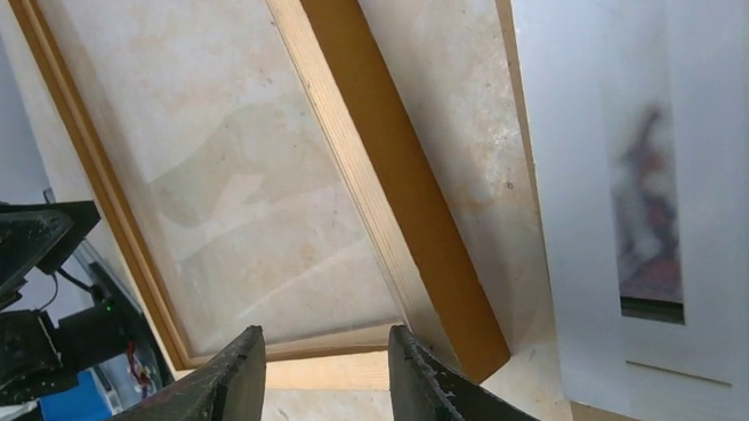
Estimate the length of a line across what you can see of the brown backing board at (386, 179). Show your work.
Real span ≈ 2.4 cm
Endpoints: (352, 195), (427, 162)
Span in pixels = sqrt((427 - 352)^2 + (195 - 162)^2) = 82 px
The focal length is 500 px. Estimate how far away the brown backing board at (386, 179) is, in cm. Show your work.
Depth = focal length * real span / span in pixels = 500 * 2.4 / 82 = 14.6 cm
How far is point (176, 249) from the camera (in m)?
0.351
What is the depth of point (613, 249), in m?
0.104
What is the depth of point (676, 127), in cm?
8.8
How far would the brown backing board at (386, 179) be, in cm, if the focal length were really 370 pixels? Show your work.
Depth = focal length * real span / span in pixels = 370 * 2.4 / 82 = 10.8 cm
